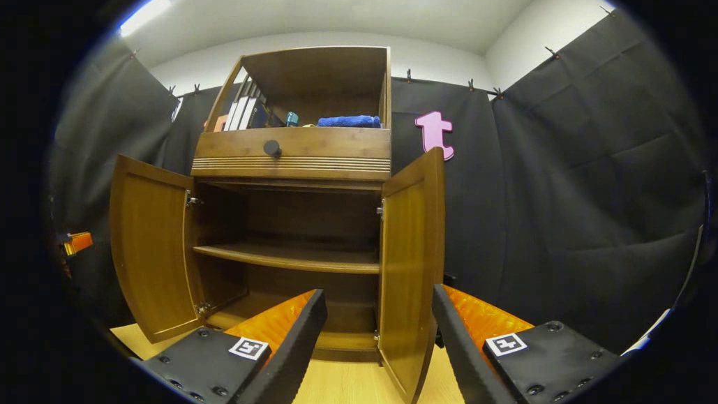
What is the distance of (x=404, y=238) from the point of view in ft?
0.965

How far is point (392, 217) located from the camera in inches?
14.45

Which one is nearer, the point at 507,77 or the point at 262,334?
the point at 262,334

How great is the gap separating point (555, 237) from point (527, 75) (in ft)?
2.757

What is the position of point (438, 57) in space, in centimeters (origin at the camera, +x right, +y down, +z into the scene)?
(67.2, -143.7, 147.6)

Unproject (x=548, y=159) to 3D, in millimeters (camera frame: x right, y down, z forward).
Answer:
(713, -177, 601)

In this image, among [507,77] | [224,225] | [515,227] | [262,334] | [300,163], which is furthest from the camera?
[507,77]

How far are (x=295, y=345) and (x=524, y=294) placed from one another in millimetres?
909

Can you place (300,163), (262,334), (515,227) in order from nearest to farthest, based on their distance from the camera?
1. (262,334)
2. (300,163)
3. (515,227)

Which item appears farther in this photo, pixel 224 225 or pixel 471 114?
pixel 471 114

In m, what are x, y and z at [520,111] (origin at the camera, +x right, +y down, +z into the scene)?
(0.728, -0.465, 0.735)

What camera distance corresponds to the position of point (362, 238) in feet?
2.262

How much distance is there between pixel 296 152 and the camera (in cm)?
46.9

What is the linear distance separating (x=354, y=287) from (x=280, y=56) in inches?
35.53

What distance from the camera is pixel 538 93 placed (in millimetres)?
613

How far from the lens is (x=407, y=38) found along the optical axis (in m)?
1.510

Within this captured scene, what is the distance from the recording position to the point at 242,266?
2.129ft

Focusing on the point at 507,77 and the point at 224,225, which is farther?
the point at 507,77

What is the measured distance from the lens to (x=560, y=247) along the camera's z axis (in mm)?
511

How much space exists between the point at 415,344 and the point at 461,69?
83.30 inches

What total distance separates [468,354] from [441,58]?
84.86 inches

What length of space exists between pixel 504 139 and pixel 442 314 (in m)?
1.015

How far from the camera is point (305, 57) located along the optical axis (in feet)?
1.905
